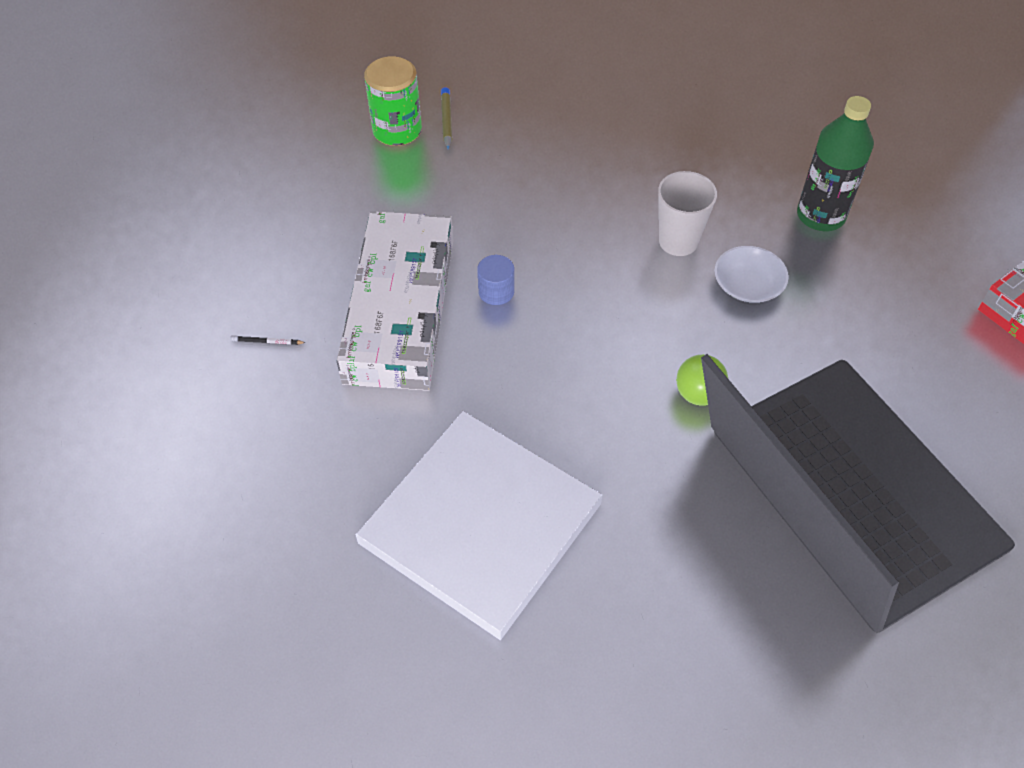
(1) Find the real distance, not the image one, between the pencil seen at 265,340 and the cylinder seen at 495,279. Answer in centimeters. Roughly is fine. Number only.
Solution: 31
(2) How far from the camera would you say the cylinder seen at 495,279 is? Answer in centimeters. Roughly is fine. Number only.
Solution: 136
(3) Length of the straight line joining the point at 531,68 and the cup seen at 686,197? Answer in centimeters. Roughly is fine. Number only.
Solution: 40
(4) Would you say the point at 531,68 sits under 400 centimetres away from the camera? True or false?
Solution: True
